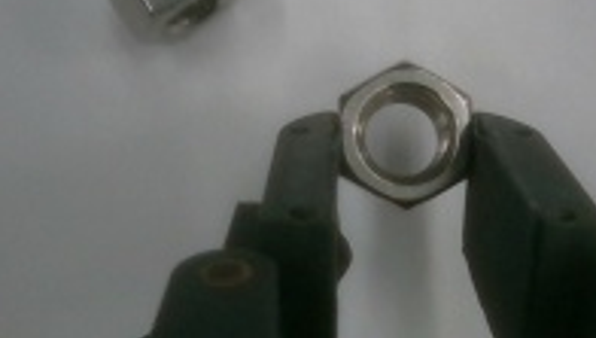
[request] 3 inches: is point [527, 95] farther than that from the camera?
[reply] Yes
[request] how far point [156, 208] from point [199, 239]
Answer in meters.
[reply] 0.010 meters
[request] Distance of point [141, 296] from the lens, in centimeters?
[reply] 13.1 centimeters
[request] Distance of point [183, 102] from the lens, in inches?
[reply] 5.1 inches
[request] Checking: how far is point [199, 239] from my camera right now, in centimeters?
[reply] 13.0 centimeters
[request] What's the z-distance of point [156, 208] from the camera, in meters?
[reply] 0.130 meters
